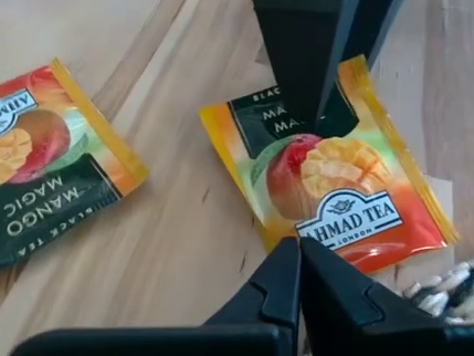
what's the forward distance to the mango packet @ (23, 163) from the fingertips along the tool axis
0.005 meters
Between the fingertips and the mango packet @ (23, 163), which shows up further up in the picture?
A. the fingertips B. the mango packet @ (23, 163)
B.
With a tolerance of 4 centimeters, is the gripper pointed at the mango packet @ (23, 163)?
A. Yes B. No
B.
